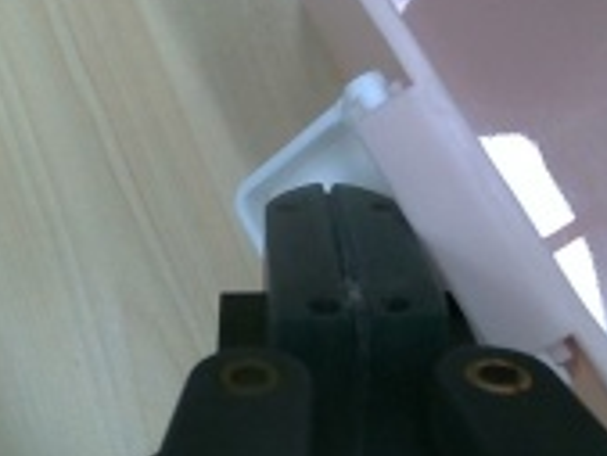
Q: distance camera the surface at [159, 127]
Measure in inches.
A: 9.0 in
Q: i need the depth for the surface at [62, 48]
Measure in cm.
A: 23.8 cm
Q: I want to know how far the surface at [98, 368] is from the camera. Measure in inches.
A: 8.8 in
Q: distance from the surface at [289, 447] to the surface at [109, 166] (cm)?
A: 18.1 cm
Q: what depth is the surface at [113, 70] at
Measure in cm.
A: 23.4 cm
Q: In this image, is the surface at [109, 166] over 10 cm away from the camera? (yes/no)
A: yes
